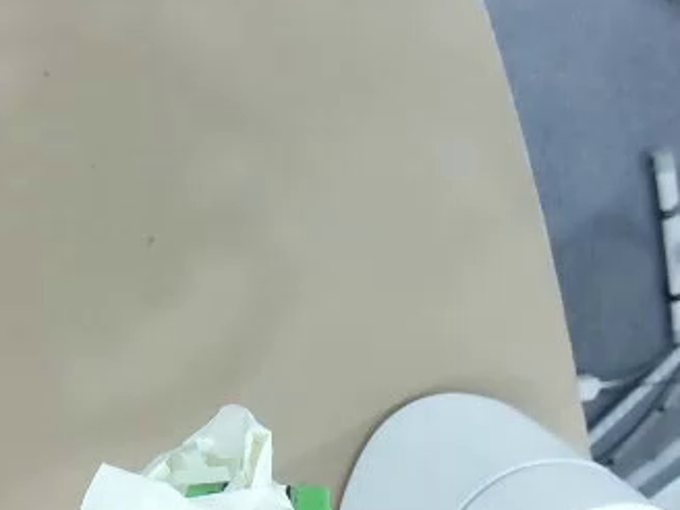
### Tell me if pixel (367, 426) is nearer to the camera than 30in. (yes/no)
Yes.

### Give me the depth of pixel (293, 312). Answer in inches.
14.8

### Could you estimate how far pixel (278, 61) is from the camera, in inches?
13.4

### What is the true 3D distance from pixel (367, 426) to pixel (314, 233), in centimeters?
11.7

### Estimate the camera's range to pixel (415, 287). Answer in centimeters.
40.1

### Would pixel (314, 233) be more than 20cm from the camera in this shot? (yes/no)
Yes.

